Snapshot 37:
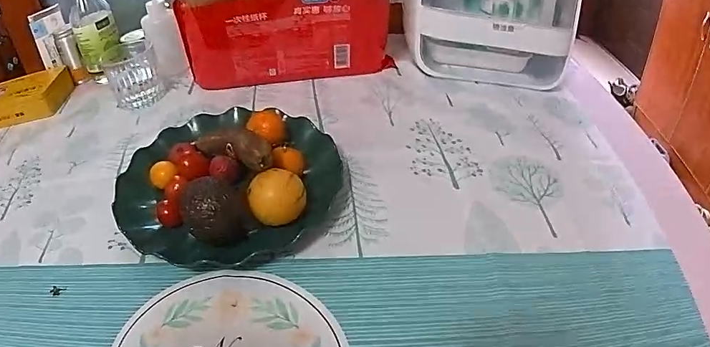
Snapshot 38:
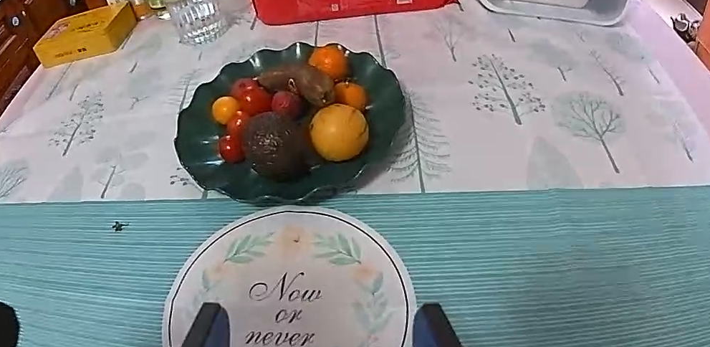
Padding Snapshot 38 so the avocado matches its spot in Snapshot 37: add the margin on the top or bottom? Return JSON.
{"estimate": "top"}
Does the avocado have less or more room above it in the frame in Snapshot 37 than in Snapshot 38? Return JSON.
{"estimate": "more"}
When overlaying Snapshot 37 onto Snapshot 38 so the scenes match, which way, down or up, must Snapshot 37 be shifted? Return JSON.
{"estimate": "up"}
